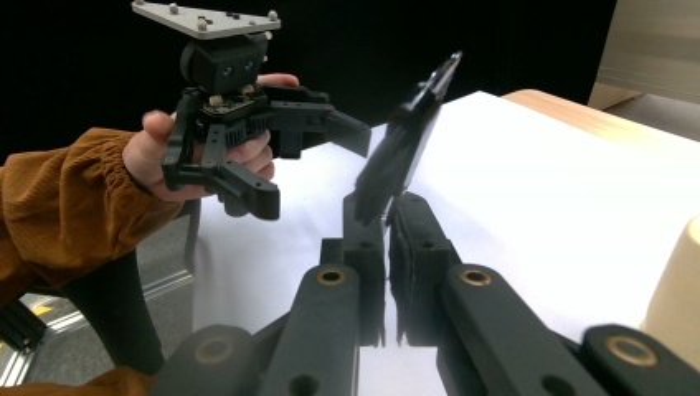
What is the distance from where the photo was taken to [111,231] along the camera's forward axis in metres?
0.302

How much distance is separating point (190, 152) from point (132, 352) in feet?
1.304

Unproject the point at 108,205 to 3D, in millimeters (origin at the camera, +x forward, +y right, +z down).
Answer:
(296, -200, 7)

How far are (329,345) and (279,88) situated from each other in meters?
0.263

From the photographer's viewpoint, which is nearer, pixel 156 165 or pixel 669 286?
pixel 669 286

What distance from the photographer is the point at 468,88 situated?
1.060 metres

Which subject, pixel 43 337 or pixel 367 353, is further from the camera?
pixel 43 337

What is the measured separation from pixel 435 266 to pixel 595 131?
1.765ft

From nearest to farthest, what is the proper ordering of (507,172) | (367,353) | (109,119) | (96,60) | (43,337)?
(367,353), (507,172), (96,60), (109,119), (43,337)

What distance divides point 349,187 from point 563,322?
274 millimetres

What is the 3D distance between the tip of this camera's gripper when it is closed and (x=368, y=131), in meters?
0.160

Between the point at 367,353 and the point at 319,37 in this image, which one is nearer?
the point at 367,353

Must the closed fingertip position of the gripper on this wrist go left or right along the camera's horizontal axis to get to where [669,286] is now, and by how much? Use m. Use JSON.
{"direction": "right", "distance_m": 0.154}

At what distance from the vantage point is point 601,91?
1692 millimetres

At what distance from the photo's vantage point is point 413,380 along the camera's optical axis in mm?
245

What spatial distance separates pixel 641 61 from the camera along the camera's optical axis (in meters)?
1.338

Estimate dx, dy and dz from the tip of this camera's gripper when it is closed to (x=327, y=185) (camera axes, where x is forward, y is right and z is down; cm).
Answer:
(35.8, -3.7, -2.1)

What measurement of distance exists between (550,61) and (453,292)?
1315mm

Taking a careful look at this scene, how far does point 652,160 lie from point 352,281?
45.9 centimetres

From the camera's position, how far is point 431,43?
94.7cm

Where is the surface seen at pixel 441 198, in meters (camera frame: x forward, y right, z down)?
(0.402, 0.103, 0.002)

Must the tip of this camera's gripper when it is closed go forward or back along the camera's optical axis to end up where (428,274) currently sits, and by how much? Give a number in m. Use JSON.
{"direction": "back", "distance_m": 0.041}

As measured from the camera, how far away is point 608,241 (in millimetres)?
306

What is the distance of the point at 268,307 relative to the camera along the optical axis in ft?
1.056

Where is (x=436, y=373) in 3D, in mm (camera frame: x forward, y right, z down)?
(244, 60, 121)

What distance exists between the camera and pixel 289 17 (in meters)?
0.800

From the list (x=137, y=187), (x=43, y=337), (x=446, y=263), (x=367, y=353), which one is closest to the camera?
(x=446, y=263)
